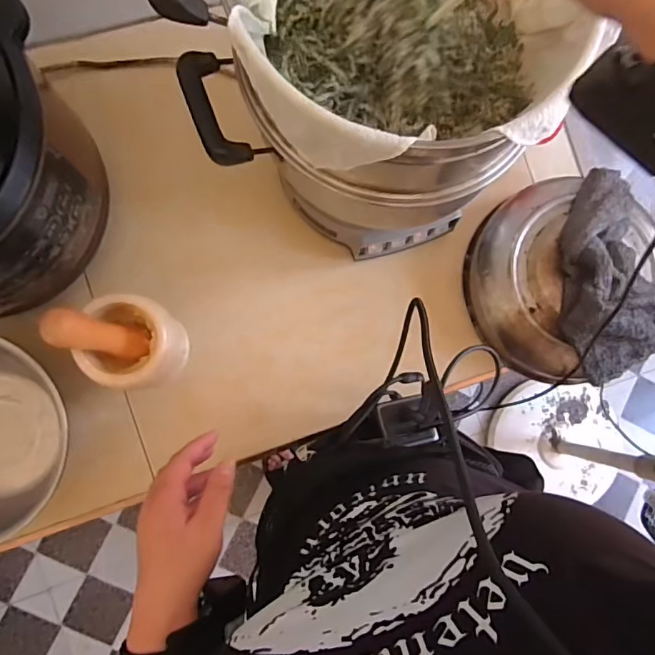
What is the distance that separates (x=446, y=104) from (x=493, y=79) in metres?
0.06

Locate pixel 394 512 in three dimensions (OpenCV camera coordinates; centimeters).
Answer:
(4.9, 13.5, 34.8)

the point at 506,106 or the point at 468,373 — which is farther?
the point at 468,373

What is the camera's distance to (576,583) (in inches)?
8.27

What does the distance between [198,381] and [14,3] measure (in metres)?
0.39

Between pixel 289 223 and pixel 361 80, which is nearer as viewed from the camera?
pixel 361 80

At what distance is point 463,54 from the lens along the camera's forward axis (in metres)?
0.43

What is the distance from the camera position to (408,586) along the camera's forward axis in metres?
0.24

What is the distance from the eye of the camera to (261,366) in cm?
66.2

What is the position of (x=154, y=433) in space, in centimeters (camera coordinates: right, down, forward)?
(-21.1, 13.4, 63.5)

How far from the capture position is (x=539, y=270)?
59.8 centimetres

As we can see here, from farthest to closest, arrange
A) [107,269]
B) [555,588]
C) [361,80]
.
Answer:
[107,269] → [361,80] → [555,588]

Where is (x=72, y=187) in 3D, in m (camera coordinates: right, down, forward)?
(-0.244, -0.133, 0.531)

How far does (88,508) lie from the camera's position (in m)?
0.63

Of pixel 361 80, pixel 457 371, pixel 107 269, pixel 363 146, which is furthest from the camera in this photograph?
pixel 457 371

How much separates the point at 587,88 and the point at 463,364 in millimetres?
509

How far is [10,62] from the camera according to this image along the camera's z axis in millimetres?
471

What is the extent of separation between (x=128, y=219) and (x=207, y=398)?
24.5 cm

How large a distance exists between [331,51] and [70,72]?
0.41 m

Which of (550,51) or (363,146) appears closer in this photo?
(363,146)

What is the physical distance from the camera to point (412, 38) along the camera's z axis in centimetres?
41.0

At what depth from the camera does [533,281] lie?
59.6 centimetres

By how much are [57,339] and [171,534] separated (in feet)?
0.78
